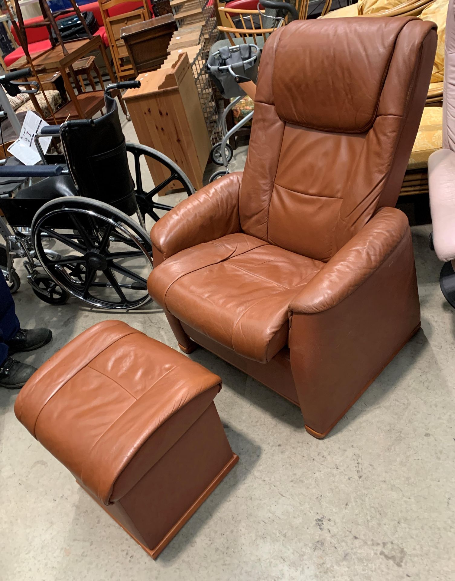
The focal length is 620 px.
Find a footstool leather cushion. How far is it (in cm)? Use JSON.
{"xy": [119, 411], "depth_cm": 172.5}
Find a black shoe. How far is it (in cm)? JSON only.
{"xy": [29, 340], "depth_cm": 248.0}
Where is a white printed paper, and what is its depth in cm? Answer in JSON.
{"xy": [28, 140], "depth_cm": 249.9}
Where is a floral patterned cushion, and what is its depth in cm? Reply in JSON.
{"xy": [427, 138], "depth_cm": 238.9}
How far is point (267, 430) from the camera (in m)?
2.03
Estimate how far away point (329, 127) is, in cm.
199.6
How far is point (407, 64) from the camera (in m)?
1.77
